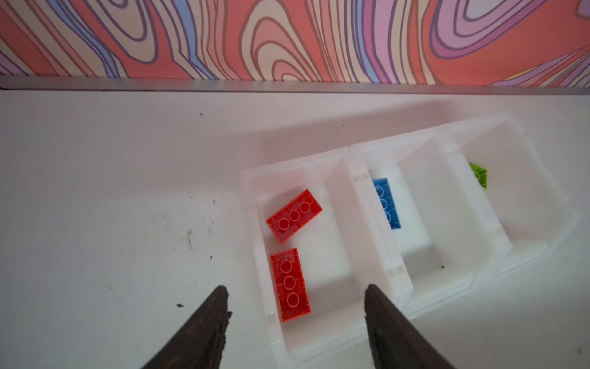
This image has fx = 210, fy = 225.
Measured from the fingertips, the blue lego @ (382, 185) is 22.7cm away.
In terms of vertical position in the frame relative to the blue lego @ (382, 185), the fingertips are further down.
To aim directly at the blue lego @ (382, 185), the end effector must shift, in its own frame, down.
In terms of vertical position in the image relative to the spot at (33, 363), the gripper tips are further up.
